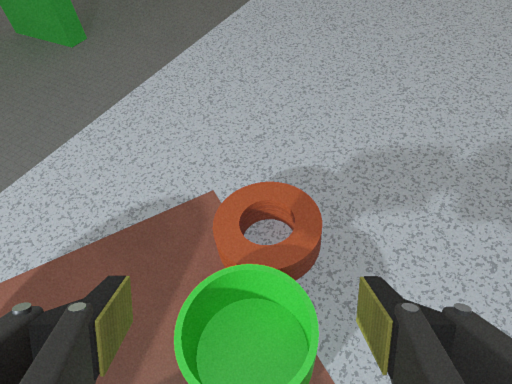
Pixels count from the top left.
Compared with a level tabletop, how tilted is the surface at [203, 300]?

89°

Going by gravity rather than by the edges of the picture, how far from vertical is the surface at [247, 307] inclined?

90°

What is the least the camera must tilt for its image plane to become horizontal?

42°

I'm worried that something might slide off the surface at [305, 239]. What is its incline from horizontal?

0°

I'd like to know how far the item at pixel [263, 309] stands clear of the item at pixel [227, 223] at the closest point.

0.4cm

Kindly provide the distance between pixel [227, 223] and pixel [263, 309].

5.1cm

